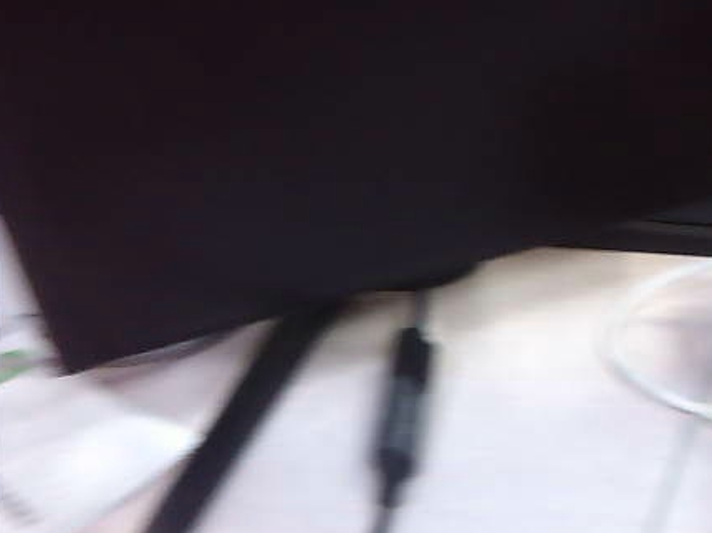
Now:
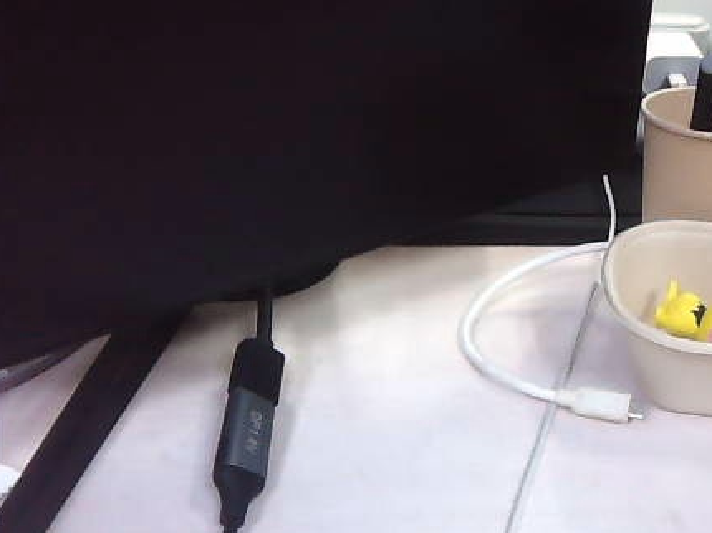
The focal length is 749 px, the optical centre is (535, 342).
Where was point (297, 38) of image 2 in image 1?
[481, 44]
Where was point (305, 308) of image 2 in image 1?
[451, 302]
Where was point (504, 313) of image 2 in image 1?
[648, 321]
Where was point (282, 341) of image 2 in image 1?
[432, 333]
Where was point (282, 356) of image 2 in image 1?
[436, 347]
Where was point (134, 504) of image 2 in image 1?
[299, 474]
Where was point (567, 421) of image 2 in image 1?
[711, 435]
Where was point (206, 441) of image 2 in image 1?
[363, 421]
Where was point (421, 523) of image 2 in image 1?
[563, 523]
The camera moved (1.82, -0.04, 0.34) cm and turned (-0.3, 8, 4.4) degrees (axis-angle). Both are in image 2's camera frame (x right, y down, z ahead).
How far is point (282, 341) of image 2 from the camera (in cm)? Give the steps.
Match in image 1: (432, 333)
Lens distortion: small
Corrected for the turn = (432, 333) rotated by (0.3, -8, -4.4) degrees = (322, 341)
Disparity in x = 322 - 282 = 40 px
Pixels from centre = 322 - 535 = -213 px
Depth = (focal length · move right - pixels from centre · move ahead) / disparity = (749 · 1.82 - (-213) · 0.34) / 40 = (1363.18 - (-72.42)) / 40 = 1435.6 / 40 = 35.9 cm
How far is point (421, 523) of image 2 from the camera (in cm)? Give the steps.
Match in image 1: (563, 523)
Lens distortion: small
Corrected for the turn = (563, 523) rotated by (0.3, -8, -4.4) degrees = (472, 521)
Disparity in x = 472 - 421 = 51 px
Pixels from centre = 472 - 535 = -63 px
Depth = (focal length · move right - pixels from centre · move ahead) / disparity = (749 · 1.82 - (-63) · 0.34) / 51 = (1363.18 - (-21.42)) / 51 = 1384.6 / 51 = 27.1 cm
